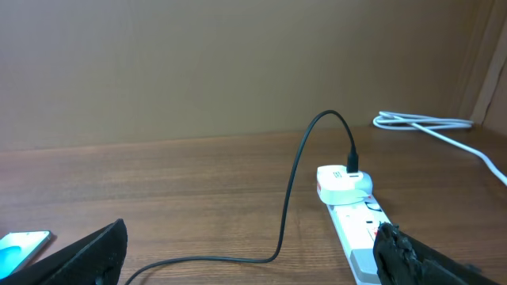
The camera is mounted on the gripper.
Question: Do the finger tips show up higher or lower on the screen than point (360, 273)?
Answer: In the picture, the finger tips appear higher than point (360, 273).

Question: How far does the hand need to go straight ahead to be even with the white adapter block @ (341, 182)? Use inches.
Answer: About 8.3 in, forward only.

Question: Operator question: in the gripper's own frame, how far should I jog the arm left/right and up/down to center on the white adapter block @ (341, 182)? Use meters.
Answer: Shift 0.116 m right and 0.115 m down.

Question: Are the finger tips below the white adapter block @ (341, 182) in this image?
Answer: Yes.

